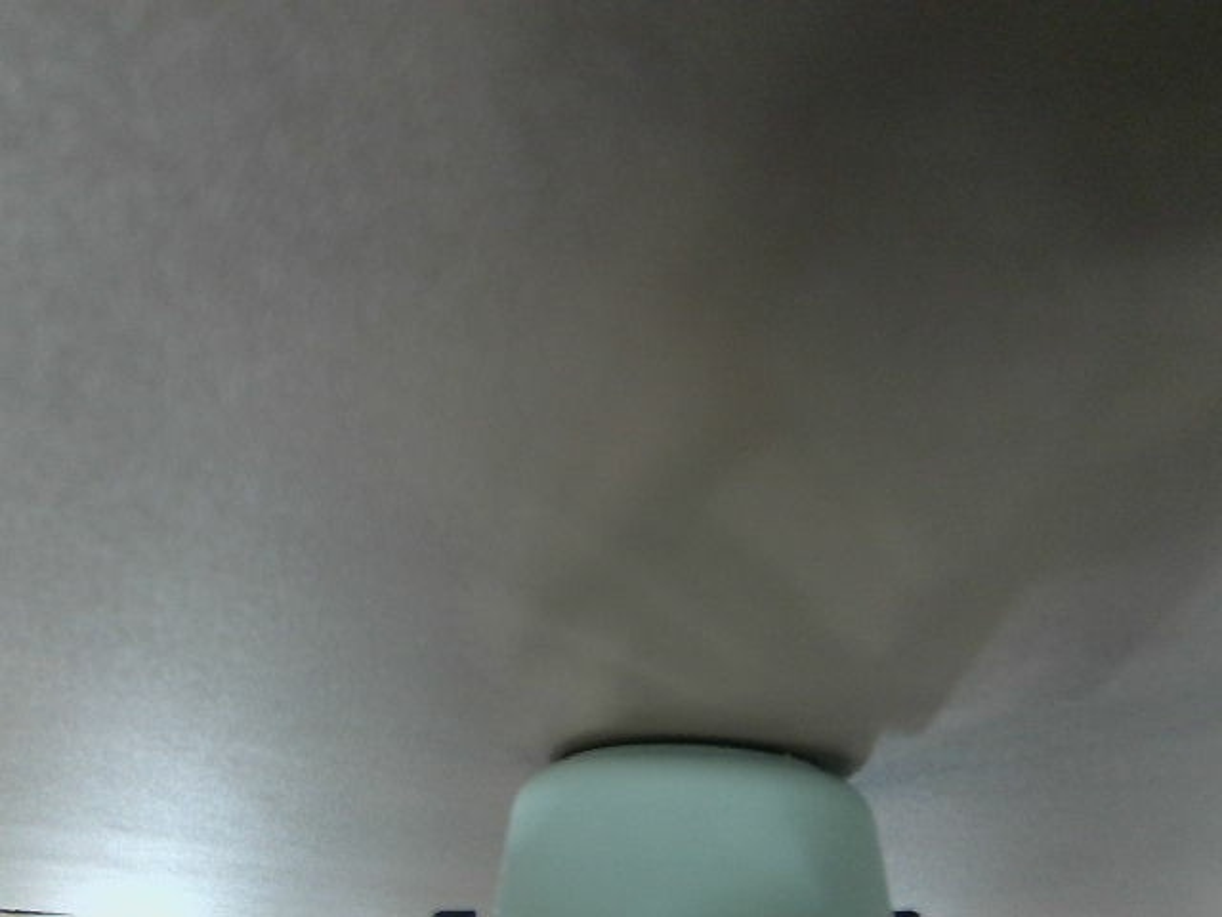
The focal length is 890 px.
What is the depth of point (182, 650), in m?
0.112
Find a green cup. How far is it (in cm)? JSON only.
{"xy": [690, 835], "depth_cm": 12.5}
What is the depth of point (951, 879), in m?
0.225
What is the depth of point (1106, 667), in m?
0.099
